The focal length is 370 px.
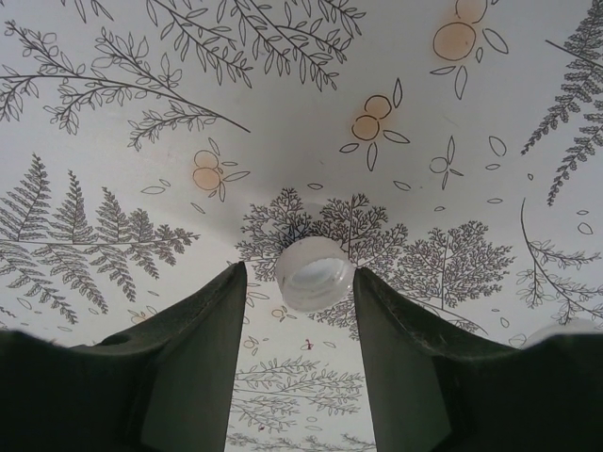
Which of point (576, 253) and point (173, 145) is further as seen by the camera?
point (576, 253)

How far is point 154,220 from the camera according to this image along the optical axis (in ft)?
0.494

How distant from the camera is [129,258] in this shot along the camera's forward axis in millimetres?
162

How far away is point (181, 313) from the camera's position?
0.303ft

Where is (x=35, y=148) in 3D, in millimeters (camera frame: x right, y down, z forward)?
(-97, -28, 133)

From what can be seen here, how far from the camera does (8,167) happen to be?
0.450 ft

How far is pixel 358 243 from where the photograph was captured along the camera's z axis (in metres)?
0.157

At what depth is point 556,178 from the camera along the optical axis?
13.9 cm

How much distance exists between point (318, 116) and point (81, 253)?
11.8 centimetres

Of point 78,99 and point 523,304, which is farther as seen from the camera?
point 523,304

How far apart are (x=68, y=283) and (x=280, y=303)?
3.89 inches

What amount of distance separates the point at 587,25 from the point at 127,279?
7.68 inches

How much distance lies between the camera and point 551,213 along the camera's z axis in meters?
0.148

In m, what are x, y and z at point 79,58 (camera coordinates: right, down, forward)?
(-0.071, -0.053, 0.116)

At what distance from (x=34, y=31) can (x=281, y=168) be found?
87 mm

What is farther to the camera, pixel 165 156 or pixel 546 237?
pixel 546 237

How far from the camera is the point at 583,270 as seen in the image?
0.165 m

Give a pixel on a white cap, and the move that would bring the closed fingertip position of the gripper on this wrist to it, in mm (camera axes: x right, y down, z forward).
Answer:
(313, 273), offset (6, 0, -3)

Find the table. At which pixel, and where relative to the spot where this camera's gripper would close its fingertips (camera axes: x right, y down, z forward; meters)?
(283,113), offset (-0.005, -0.057, -0.023)
